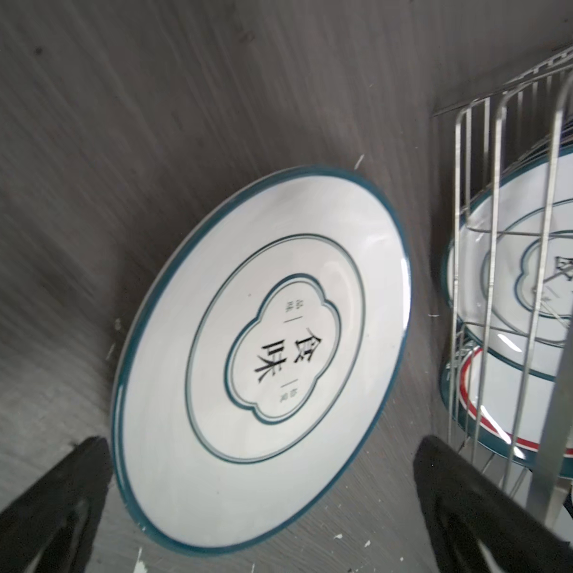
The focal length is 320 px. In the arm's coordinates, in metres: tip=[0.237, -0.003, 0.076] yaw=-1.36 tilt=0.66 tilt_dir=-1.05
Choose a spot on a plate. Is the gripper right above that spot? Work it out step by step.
Plate: at (264, 349)
Spot straight below the gripper: (180, 372)
Offset right in the picture ≈ 0.048 m
Offset up in the picture ≈ -0.006 m (measured parallel to the ground, though from here the point appears above the landing spot)
Picture right, in the arm's axes = (cos(yaw), sin(yaw)) = (cos(-1.36), sin(-1.36)) = (0.209, -0.978)
Picture up, in the arm's axes = (-sin(yaw), cos(yaw)) = (0.978, 0.209)
Move = offset right × picture right + offset up × picture up = 0.048 × (0.209, -0.978) + (-0.006) × (0.978, 0.209) = (0.004, -0.048) m
Target = tip + move = (0.237, -0.003) + (0.004, -0.048) = (0.241, -0.051) m
Distance to move = √(0.004² + (-0.048)²) = 0.048 m
Lined up (within 0.02 m)? 0.048 ≥ 0.02, so no
